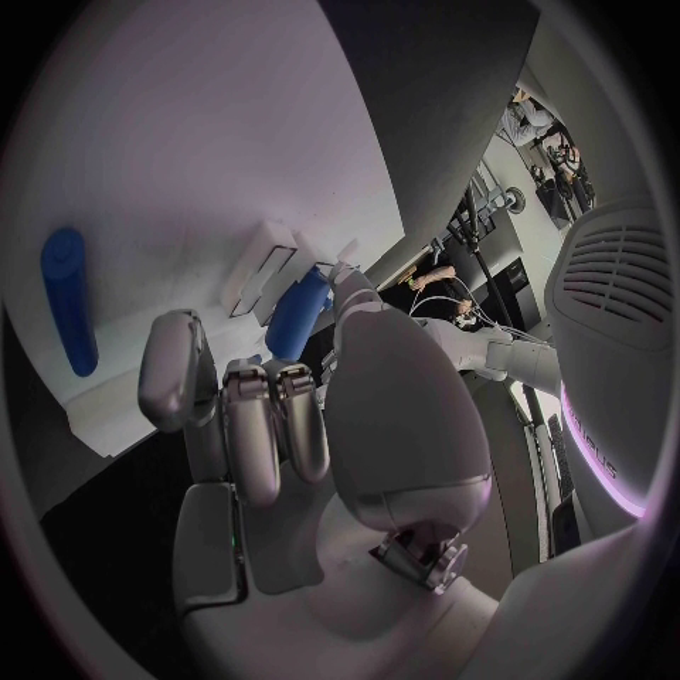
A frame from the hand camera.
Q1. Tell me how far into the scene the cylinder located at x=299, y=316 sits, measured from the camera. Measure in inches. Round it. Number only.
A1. 5

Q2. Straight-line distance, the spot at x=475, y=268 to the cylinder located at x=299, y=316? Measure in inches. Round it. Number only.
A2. 60

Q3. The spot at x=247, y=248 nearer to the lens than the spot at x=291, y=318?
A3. Yes.

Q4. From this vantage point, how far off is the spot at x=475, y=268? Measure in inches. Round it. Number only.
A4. 45

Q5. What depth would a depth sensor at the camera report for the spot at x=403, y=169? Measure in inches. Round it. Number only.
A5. 5

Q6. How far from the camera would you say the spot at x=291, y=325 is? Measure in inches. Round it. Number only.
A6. 5

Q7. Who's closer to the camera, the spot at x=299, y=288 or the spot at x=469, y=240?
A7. spot at x=299, y=288

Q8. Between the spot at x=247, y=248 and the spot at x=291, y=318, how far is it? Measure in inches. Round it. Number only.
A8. 2

